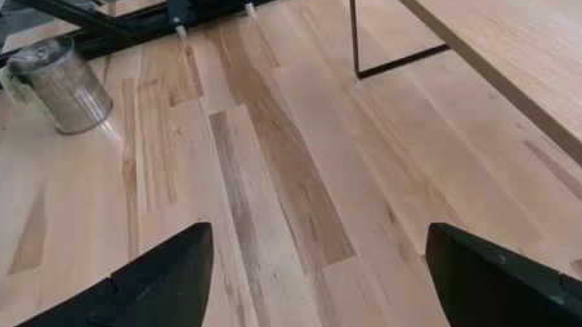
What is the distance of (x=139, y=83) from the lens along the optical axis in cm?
56.3

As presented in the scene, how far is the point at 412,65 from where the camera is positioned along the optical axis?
481mm

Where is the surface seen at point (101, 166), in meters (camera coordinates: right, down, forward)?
(-0.212, 0.004, 0.464)

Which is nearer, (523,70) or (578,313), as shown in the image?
(578,313)

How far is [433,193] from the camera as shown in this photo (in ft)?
1.18

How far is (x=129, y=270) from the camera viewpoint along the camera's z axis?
2.99 inches

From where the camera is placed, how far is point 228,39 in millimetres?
599

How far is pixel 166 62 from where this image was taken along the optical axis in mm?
586

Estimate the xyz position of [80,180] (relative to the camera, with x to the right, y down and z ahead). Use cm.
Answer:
(-23.0, 1.9, 45.4)

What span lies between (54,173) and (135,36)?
25.9cm

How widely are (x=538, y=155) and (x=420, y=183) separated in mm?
107

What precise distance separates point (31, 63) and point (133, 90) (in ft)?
0.40

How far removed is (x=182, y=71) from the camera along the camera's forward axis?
1.849 feet

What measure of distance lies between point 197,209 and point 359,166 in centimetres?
15.9

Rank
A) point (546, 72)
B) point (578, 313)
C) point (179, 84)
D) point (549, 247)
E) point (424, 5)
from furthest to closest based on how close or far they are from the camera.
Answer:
point (179, 84), point (549, 247), point (424, 5), point (546, 72), point (578, 313)

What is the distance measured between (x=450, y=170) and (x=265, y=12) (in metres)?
0.39

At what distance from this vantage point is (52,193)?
1.476 ft

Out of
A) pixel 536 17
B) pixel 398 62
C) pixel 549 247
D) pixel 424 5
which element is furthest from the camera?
pixel 398 62

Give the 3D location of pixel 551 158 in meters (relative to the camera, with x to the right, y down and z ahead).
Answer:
(0.226, -0.004, 0.361)

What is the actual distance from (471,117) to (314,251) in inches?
8.19

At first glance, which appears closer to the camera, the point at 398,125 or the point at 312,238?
the point at 312,238

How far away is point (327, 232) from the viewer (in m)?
0.35

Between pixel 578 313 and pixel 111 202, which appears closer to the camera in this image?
pixel 578 313
